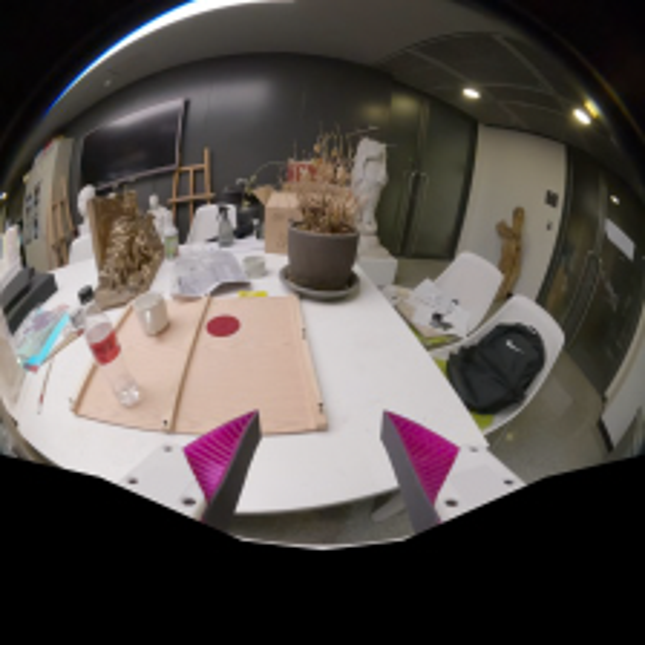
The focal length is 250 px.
If you measured straight from the beige mat at (231, 370) to the spot at (177, 174) with a ruler, what would you get? Answer: 2534 millimeters
Distance of the brown plant pot at (323, 254) from camera < 1200 millimeters? True or false? Answer: true
Find the depth of the black backpack at (496, 367). Answer: 783 millimeters
Tell me how far into the scene the white table at (346, 375) sits, measured from the camera. Answer: 521 millimeters
what is distance between the brown plant pot at (323, 254) and the black backpack at (496, 367) Answer: 758 millimeters
